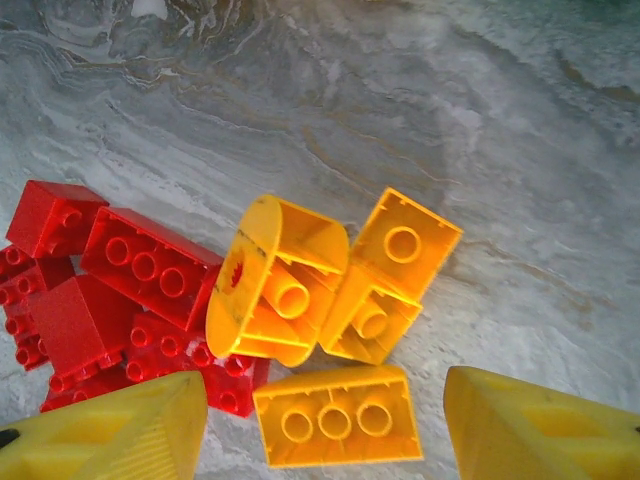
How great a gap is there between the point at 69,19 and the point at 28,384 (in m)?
0.205

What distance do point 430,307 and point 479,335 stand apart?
22 mm

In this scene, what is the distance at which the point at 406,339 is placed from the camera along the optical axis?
16.7cm

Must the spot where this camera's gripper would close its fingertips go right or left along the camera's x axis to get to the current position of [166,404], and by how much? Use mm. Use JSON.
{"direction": "left", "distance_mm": 30}

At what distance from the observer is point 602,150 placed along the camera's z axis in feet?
0.477

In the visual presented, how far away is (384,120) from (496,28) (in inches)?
2.18

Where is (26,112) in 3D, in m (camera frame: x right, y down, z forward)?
(-0.166, -0.072, 0.217)

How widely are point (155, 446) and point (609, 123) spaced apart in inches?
6.93

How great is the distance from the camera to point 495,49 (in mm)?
154

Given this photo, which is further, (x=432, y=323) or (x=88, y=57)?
(x=88, y=57)

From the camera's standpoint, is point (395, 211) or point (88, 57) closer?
point (395, 211)

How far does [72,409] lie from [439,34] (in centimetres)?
17.3

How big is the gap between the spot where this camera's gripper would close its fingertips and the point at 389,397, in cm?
6.6

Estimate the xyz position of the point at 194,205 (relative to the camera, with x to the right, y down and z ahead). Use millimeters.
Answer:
(-62, -17, 191)

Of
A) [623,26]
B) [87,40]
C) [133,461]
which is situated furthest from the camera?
[87,40]

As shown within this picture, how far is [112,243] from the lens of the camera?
17.9 centimetres

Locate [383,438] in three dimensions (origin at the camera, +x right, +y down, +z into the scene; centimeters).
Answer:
(2.4, 7.7, 15.1)

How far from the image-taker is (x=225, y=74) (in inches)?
7.28

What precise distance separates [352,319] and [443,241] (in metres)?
0.045

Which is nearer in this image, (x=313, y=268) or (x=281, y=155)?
(x=313, y=268)

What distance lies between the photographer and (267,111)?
180 mm

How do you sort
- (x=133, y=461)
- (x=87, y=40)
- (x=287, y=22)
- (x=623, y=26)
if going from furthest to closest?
(x=87, y=40), (x=287, y=22), (x=623, y=26), (x=133, y=461)

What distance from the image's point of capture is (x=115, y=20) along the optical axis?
0.200m

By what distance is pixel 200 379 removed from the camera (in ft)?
0.305

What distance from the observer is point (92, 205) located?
0.632 ft

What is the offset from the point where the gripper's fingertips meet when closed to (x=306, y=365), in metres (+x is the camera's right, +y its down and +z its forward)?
(-0.008, 0.022, 0.085)

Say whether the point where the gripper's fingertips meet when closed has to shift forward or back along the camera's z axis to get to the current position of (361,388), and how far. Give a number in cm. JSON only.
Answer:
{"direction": "forward", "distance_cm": 6.1}
